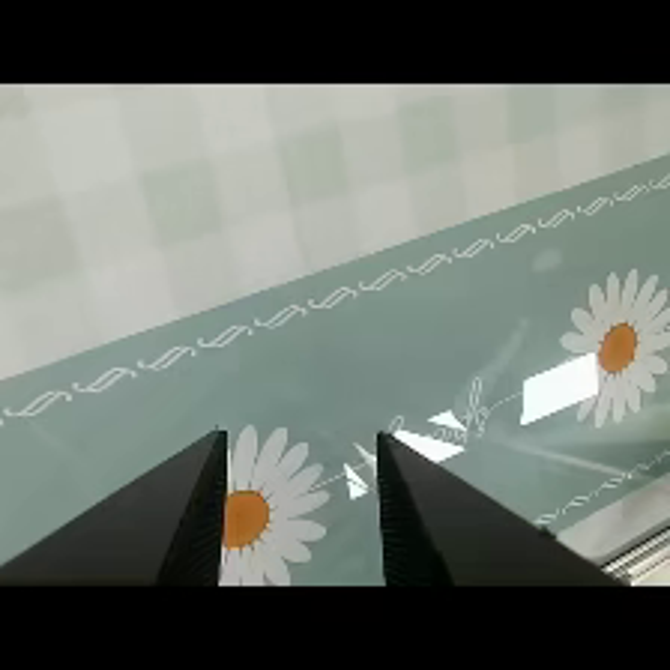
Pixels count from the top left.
How far from the camera would you say the surface at (306, 222) is in metres?
=> ~0.405 metres
Which is the closer of the two, the surface at (629, 154) or the surface at (31, 501)?
=> the surface at (31, 501)
Depth of the surface at (121, 261) from the viewer in metres?
=> ~0.366 metres
Has the surface at (154, 219) got more than 0.8 metres of space between it and the camera? Yes or no?
=> no
Distance of the surface at (330, 136) from the lens in metres?
=> ~0.398 metres
What is the depth value of the surface at (650, 237) in metres?
=> ~0.526 metres
What distance is there between the surface at (154, 219) and the surface at (306, 222) in metres?
=> ~0.086 metres
